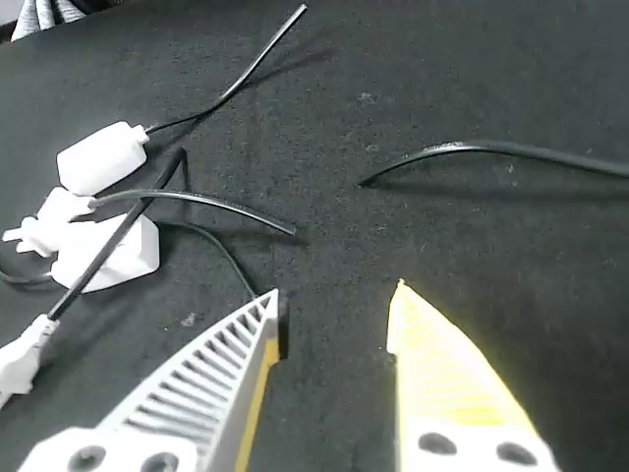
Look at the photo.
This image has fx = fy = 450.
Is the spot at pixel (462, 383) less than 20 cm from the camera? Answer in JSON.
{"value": true}
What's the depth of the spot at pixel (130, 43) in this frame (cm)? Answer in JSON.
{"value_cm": 36}
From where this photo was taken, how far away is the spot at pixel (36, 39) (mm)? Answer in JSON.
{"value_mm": 409}
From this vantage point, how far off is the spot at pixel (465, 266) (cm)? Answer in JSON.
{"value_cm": 19}
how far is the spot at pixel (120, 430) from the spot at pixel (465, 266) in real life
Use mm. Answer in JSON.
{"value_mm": 149}
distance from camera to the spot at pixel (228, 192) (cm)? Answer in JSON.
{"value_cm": 25}
